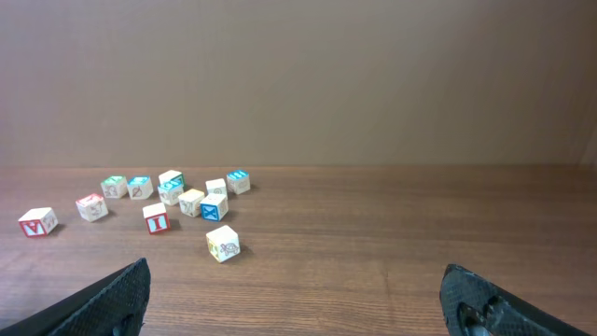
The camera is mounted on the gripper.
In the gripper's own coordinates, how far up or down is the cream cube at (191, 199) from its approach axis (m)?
Down 0.168 m

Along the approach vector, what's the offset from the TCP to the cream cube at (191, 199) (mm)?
332 mm

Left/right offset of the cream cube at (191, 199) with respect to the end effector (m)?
Left 0.163 m

